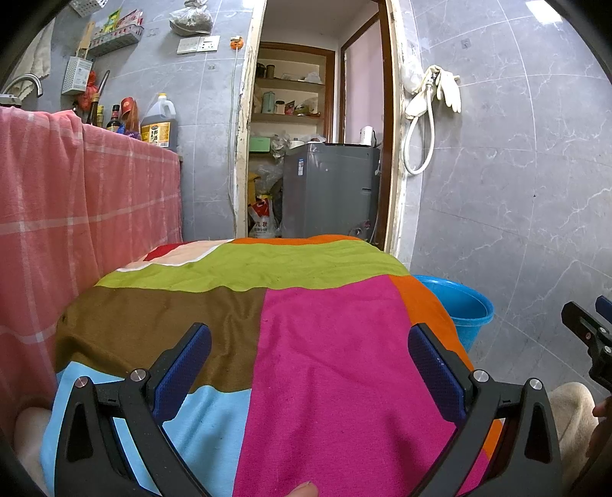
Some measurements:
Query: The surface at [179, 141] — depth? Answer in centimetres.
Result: Approx. 69 cm.
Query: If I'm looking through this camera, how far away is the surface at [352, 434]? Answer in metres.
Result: Approx. 0.11 m.
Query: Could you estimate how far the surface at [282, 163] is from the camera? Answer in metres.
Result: Approx. 1.73 m.
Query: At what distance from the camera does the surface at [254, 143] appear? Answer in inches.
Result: Approx. 70 in.
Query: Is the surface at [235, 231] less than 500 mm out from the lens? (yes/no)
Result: No.
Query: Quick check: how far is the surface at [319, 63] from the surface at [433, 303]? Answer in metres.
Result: Approx. 2.56 m.
